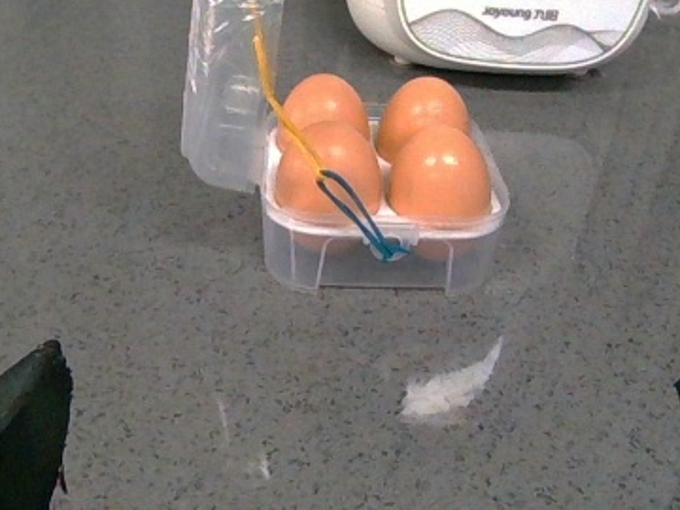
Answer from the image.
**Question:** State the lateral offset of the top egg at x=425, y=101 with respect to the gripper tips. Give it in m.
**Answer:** Right 0.04 meters

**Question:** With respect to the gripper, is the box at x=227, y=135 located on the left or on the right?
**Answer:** Left

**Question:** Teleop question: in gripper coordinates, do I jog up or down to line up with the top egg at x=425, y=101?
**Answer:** Down

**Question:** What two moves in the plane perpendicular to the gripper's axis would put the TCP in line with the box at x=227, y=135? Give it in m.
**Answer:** Left 0.04 meters; down 0.04 meters

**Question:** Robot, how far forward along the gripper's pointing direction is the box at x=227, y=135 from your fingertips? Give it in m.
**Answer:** 0.18 meters

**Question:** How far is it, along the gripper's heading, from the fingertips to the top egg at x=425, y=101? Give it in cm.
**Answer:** 23 centimeters

